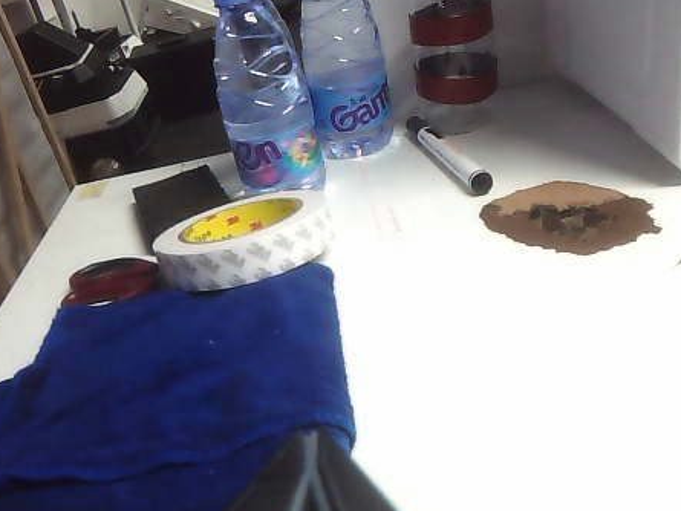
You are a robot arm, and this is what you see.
<question>How far away does the blue cloth at pixel [127, 462] sit from the point where this was shot in centimeters? A rough figure will do.</question>
<answer>29</answer>
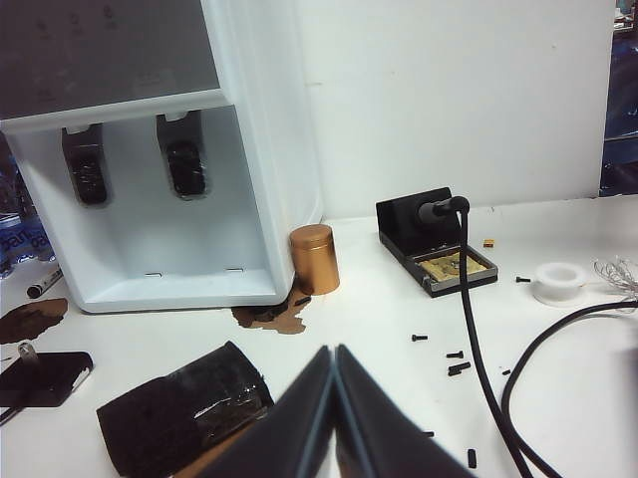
<question>How far away does the copper can at pixel [314, 257] sit from the point where this was shot in centimeters? A rough figure will do.</question>
<answer>46</answer>
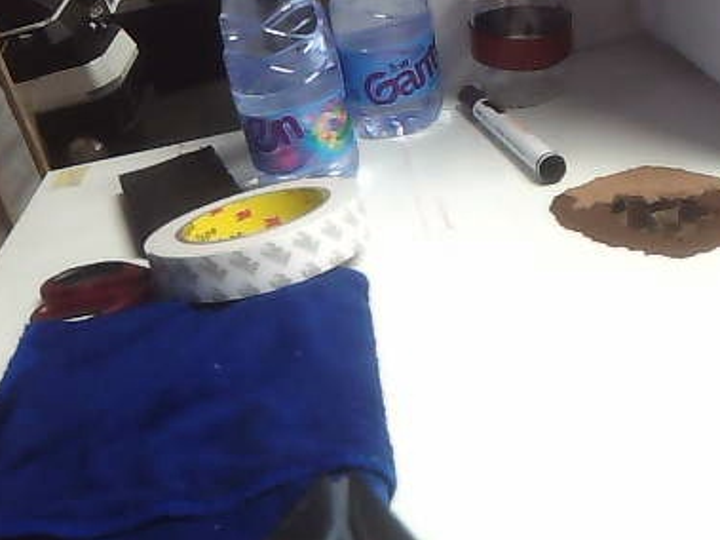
<question>How far away does the blue cloth at pixel [132, 476] sit from the point where this was shot in centimeters? A rough figure will do.</question>
<answer>31</answer>
